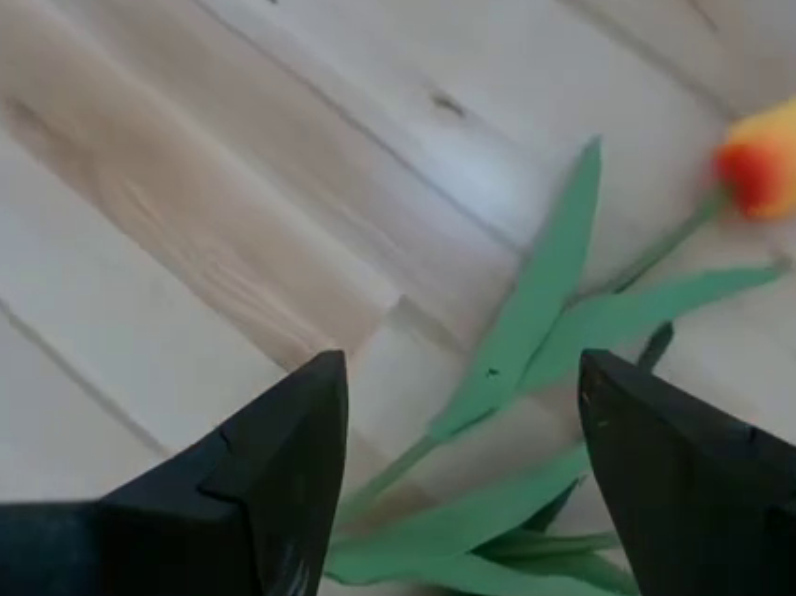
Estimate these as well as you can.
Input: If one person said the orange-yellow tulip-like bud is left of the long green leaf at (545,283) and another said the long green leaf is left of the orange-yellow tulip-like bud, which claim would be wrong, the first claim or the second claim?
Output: The first claim.
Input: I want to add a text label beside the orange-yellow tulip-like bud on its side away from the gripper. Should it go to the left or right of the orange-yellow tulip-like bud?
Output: Right.
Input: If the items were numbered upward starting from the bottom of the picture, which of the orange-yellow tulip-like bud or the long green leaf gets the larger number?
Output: The orange-yellow tulip-like bud.
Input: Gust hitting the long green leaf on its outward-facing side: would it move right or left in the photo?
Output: Left.
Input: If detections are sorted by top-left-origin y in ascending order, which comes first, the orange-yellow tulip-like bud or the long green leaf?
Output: The orange-yellow tulip-like bud.
